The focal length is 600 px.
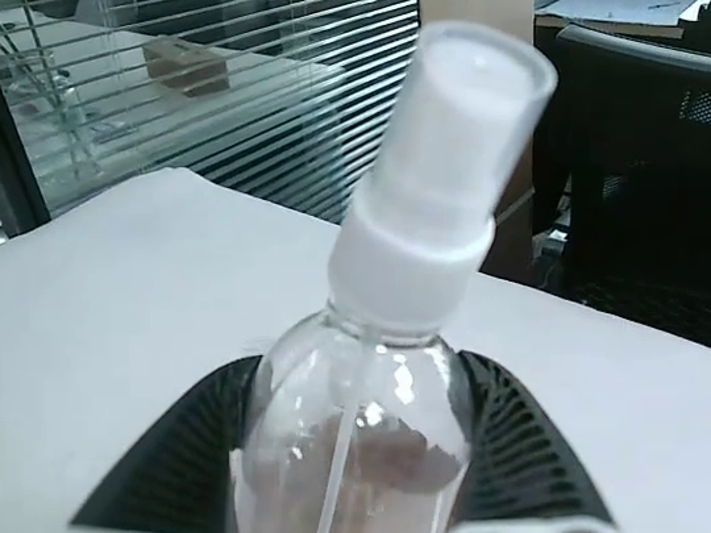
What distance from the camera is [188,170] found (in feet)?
2.502

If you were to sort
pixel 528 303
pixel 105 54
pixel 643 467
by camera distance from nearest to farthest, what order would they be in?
pixel 643 467 → pixel 528 303 → pixel 105 54

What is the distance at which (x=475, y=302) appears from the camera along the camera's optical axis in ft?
1.680

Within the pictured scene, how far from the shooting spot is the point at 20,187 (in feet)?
2.113

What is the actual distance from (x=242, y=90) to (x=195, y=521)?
2.855 feet

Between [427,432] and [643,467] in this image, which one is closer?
[427,432]

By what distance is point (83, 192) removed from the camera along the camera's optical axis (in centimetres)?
73.9

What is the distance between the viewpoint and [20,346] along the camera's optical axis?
0.512 metres

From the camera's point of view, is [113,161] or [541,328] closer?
[541,328]

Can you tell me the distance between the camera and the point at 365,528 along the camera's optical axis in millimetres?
116

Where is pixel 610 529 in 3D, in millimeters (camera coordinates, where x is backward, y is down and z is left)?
(-78, 34, -33)

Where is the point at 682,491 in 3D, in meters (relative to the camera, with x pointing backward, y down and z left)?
(-0.356, 0.133, -0.193)

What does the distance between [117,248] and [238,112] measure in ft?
1.128

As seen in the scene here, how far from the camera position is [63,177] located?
71.6 centimetres

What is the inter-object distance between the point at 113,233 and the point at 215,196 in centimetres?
11.9

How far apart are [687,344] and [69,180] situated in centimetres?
67.3

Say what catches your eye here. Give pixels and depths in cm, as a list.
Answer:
- bottle (354,461): 11.2 cm

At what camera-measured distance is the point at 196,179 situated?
2.429ft
